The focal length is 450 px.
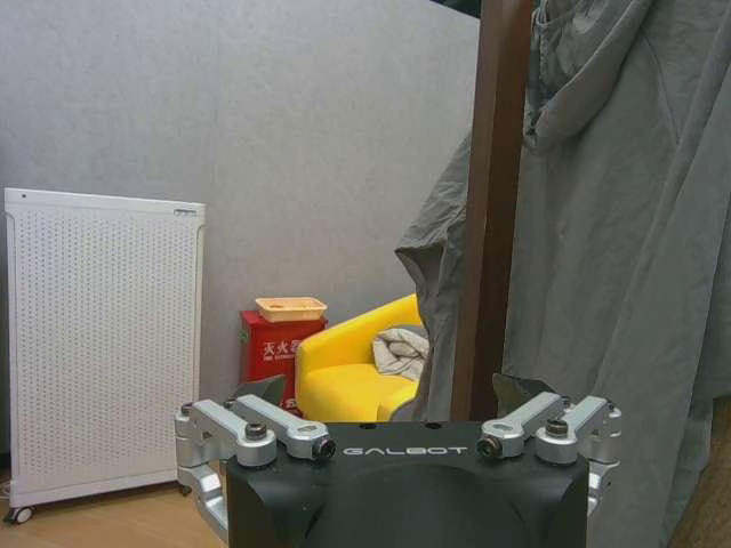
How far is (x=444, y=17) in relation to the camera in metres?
2.315

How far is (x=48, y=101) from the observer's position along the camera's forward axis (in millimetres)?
1596

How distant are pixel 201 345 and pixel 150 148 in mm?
842

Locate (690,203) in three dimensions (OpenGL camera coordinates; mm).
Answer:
(251, 60, -347)

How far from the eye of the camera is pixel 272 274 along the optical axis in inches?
81.91

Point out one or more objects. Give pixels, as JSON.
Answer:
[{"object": "rack post", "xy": [498, 204]}]

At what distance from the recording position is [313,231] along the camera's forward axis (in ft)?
7.038

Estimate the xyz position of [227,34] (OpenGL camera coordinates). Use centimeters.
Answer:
(-58.0, 101.8, -184.5)

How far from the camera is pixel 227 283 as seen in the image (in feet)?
6.530

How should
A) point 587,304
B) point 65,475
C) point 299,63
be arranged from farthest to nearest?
1. point 299,63
2. point 65,475
3. point 587,304

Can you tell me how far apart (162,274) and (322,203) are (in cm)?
84.2

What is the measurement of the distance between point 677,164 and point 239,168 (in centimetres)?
182.9

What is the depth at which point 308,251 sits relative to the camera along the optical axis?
2.150 m

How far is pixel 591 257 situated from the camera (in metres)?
0.437

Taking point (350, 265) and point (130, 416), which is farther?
point (350, 265)

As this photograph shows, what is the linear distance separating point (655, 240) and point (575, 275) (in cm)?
8.8

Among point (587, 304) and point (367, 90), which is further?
point (367, 90)

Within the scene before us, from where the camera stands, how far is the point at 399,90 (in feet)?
7.391
